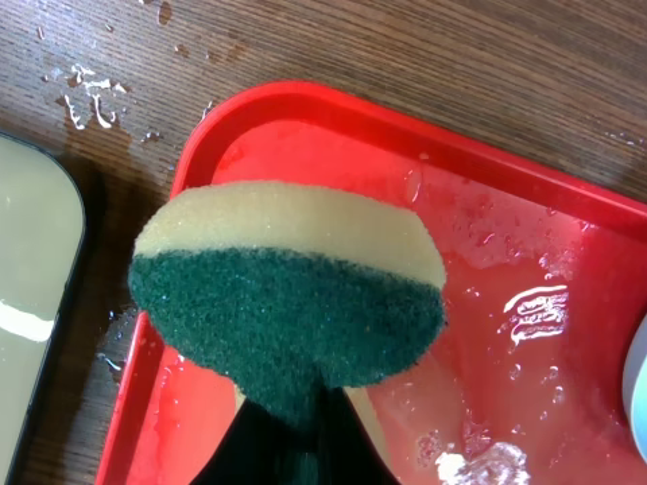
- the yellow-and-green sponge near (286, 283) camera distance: 7.5 cm
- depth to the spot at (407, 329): 8.0 cm
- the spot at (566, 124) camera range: 20.3 cm
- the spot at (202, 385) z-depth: 21.6 cm
